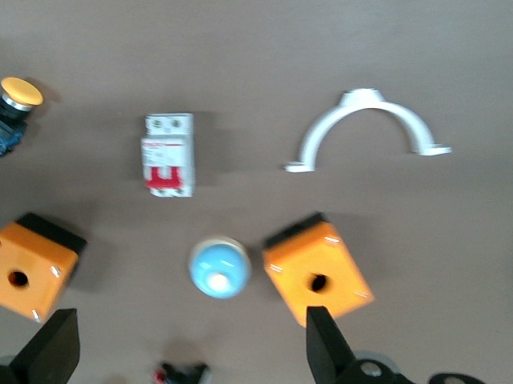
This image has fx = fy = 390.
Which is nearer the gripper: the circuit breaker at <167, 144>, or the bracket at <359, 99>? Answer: circuit breaker
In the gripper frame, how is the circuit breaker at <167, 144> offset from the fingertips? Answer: left 3.1 cm / up 6.4 cm / forward 18.2 cm
